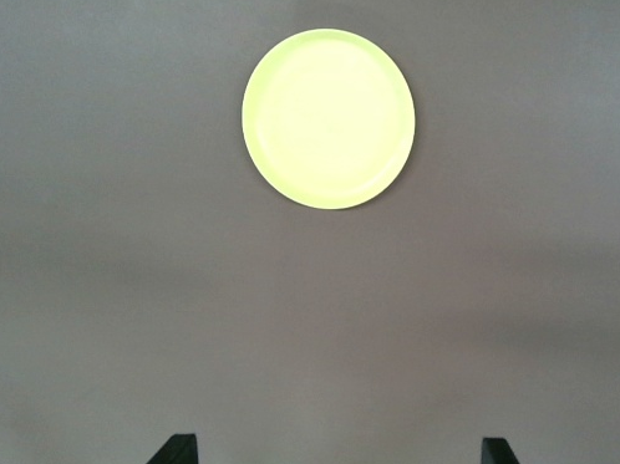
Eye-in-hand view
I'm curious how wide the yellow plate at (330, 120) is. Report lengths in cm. 18.6 centimetres
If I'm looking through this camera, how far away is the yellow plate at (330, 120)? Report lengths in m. 0.525 metres
